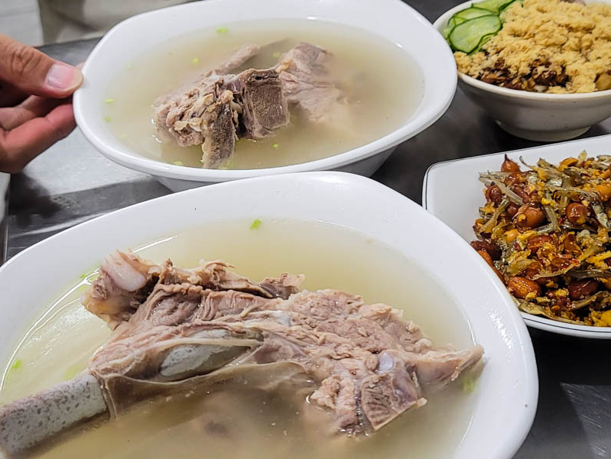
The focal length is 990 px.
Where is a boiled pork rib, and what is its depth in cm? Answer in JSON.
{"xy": [234, 341], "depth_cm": 34.6}
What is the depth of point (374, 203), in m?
0.385
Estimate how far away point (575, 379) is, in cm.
38.0
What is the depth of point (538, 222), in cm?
40.6
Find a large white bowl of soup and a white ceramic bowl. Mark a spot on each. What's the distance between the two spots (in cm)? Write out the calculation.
Large white bowl of soup: at (213, 31), depth ≈ 51.4 cm
White ceramic bowl: at (271, 8), depth ≈ 52.2 cm
Offset across the image ≈ 3.2 cm
Depth offset = 52.2 - 51.4 = 0.8 cm
Distance = √(offset across the image² + depth offset²) = √(3.2² + 0.8²) = 3.3 cm
